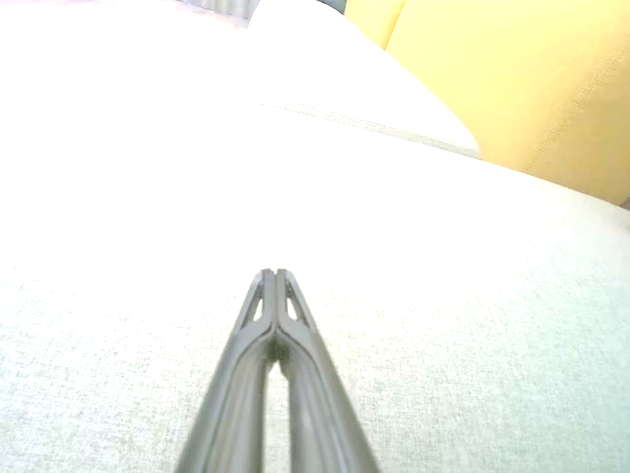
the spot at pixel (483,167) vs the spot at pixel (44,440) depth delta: 366 mm
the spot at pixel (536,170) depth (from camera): 709 mm
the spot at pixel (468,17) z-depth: 984 mm
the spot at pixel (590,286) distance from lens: 310 mm
